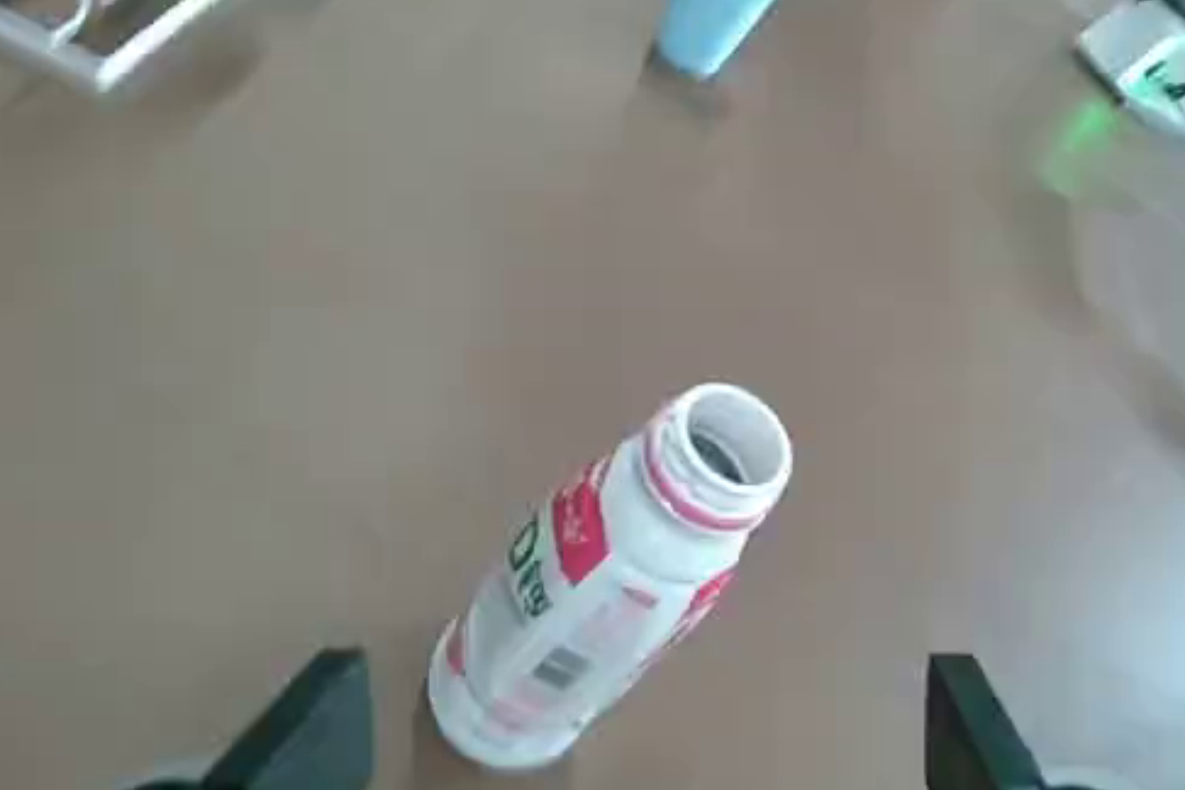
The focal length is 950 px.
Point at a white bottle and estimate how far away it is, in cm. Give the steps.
Pixel: (608, 579)
Endpoints: (541, 504), (675, 643)
Size in pixels = √((675 - 541)² + (643 - 504)²) = 193 px
Real size ≈ 5.9 cm
Distance from the camera = focal length × real size / size in pixels = 950 × 5.9 / 193 = 29.0 cm
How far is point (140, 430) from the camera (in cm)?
37.9
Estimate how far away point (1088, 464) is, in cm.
68.4
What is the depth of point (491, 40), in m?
0.65
